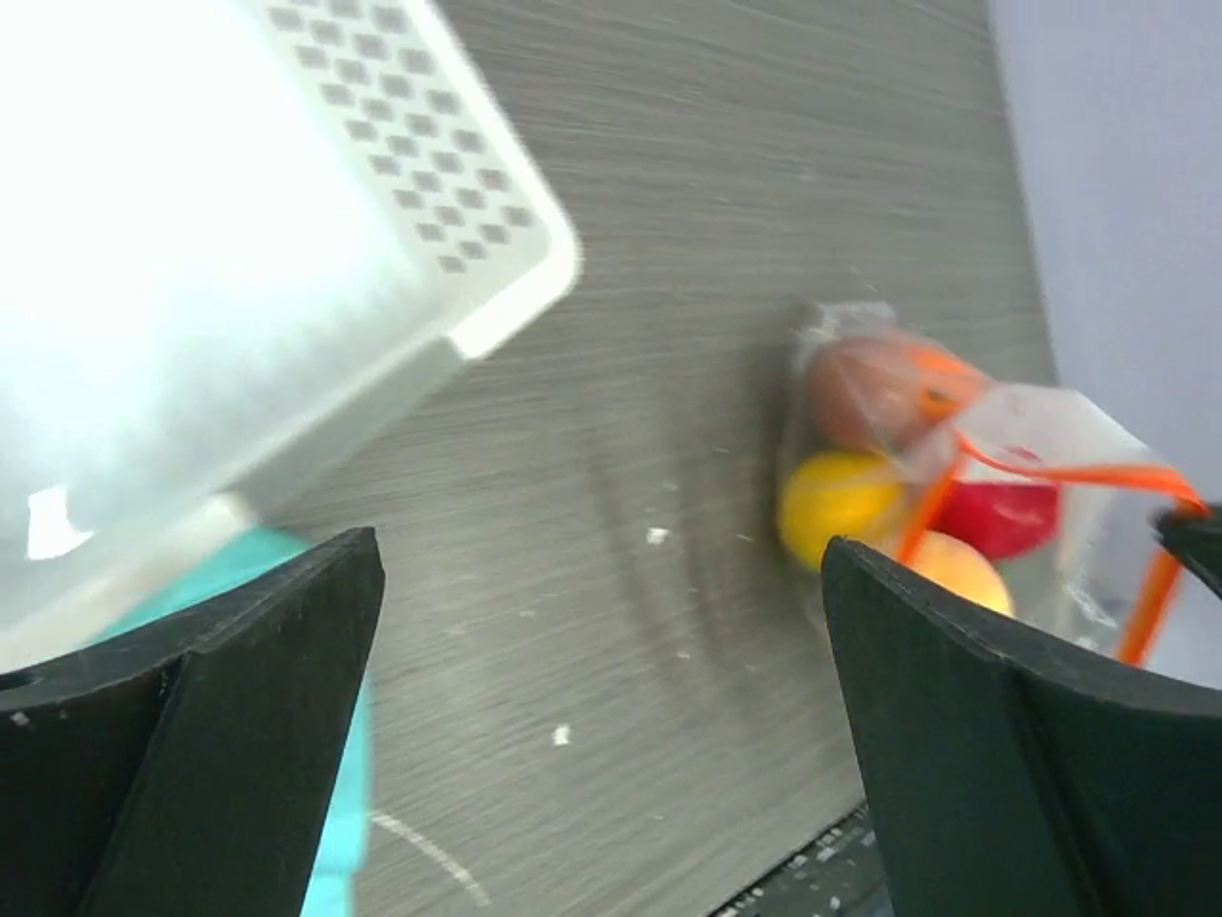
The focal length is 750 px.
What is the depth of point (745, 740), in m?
0.40
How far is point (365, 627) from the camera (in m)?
0.14
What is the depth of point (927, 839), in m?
0.10
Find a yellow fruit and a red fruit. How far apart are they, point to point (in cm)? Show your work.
Yellow fruit: pixel (842, 491), depth ≈ 38.7 cm
Red fruit: pixel (1007, 520), depth ≈ 35.6 cm
Offset across the image ≈ 7.1 cm
Depth offset = 38.7 − 35.6 = 3.1 cm
Distance = √(offset across the image² + depth offset²) = √(7.1² + 3.1²) = 7.7 cm
